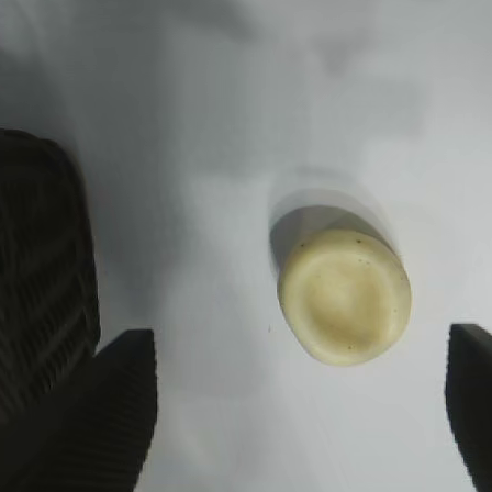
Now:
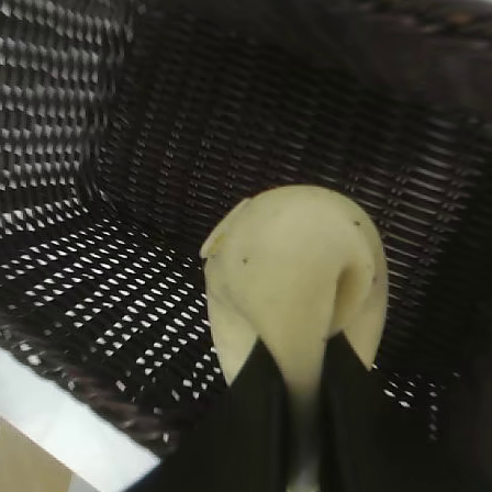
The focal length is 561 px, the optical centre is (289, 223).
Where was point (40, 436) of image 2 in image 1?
out of view
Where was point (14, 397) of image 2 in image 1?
out of view
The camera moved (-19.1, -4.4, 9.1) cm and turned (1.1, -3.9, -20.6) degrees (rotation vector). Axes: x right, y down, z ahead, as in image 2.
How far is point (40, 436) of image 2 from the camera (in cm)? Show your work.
Match in image 1: out of view, so can't triangulate
Estimated depth ~ 32.6 cm
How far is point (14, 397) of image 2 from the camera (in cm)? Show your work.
Match in image 1: out of view, so can't triangulate
Estimated depth ~ 32.9 cm
